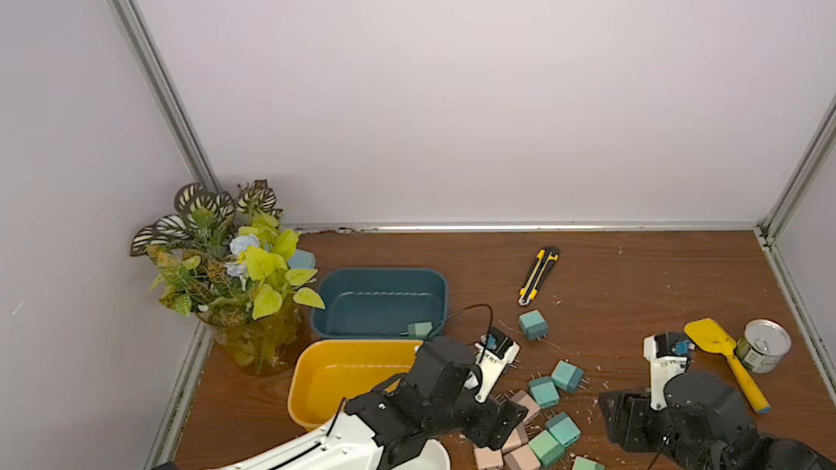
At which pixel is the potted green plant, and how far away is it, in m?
(236, 266), 0.826 m
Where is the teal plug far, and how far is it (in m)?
(534, 324), 1.041 m
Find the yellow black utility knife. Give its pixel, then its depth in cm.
(545, 259), 115.6 cm
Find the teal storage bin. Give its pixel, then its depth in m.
(356, 301), 1.105 m
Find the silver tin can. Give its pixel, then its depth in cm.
(764, 341), 97.5 cm
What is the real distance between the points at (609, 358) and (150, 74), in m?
0.929
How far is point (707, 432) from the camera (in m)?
0.556
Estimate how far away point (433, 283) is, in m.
1.072
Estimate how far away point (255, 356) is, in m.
1.006
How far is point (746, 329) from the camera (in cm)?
99.0
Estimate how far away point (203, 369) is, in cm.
104.4
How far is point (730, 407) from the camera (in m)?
0.544
